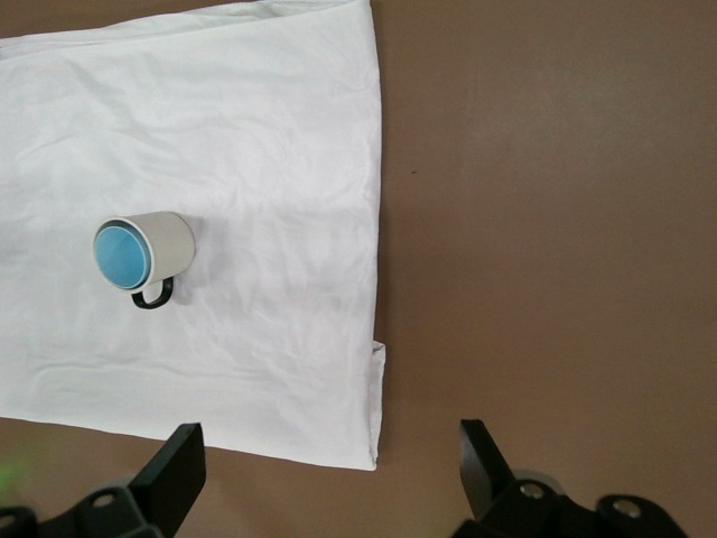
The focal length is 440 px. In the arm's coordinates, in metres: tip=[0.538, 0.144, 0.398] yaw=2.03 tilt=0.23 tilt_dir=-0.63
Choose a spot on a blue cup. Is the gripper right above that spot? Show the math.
Blue cup: pixel (123, 254)
Where the gripper would land: (414, 249)
Offset right in the picture ≈ -0.332 m
Offset up in the picture ≈ 0.003 m
Picture right, in the arm's axes = (cos(yaw), sin(yaw)) = (cos(2.03), sin(2.03)) = (-0.443, 0.896)
Picture up, in the arm's axes = (-sin(yaw), cos(yaw)) = (-0.896, -0.443)
Move = offset right × picture right + offset up × picture up = -0.332 × (-0.443, 0.896) + 0.003 × (-0.896, -0.443) = (0.144, -0.299) m
New position = tip + move = (0.538, 0.144) + (0.144, -0.299) = (0.682, -0.155) m
Distance to move = √(0.144² + (-0.299)²) = 0.332 m
Lined up (within 0.02 m)? 0.332 ≥ 0.02, so no
